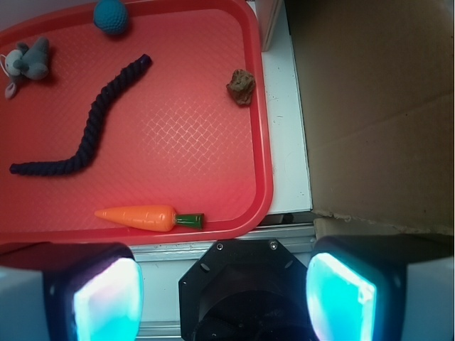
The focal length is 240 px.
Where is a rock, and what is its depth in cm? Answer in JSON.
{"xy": [242, 85], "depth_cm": 25.4}
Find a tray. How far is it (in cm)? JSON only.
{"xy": [259, 107], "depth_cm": 26.8}
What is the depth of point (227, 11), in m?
0.288
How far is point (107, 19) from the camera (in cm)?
26.6
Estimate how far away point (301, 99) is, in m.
0.279
